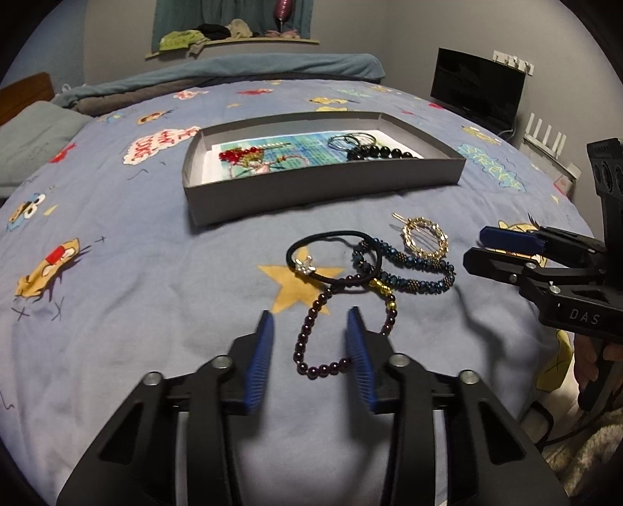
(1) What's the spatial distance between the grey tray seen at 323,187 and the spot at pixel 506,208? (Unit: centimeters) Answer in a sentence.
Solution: They're about 24.0 cm apart.
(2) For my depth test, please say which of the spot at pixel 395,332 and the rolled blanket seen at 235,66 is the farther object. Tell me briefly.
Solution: Looks like the rolled blanket seen at 235,66.
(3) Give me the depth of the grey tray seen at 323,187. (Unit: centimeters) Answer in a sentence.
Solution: It's about 18.6 cm away.
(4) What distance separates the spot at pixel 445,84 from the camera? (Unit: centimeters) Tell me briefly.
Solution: Depth: 117.4 cm.
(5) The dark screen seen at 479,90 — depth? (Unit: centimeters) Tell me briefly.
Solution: Somewhere near 95.0 cm.
